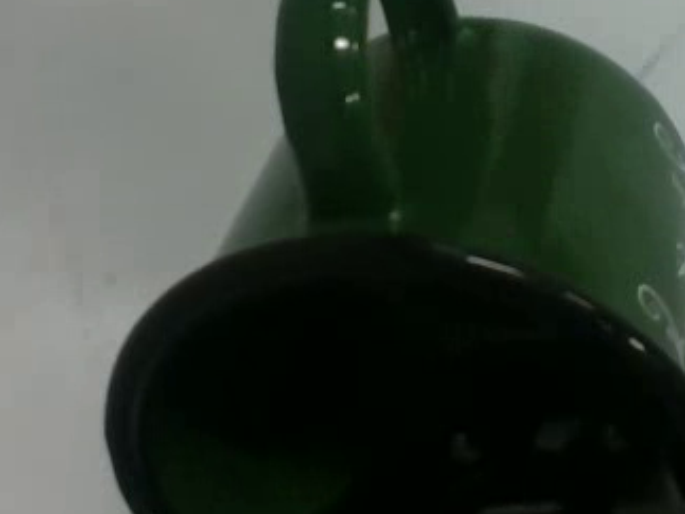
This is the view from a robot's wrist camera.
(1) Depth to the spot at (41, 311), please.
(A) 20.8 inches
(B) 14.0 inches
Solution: (B)
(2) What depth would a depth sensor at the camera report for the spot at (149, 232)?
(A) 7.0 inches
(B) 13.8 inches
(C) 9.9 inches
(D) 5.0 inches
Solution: (B)
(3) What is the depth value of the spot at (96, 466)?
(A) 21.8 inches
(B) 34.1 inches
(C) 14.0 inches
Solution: (C)
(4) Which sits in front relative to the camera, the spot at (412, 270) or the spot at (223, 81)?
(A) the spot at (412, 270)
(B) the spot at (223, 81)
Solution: (A)
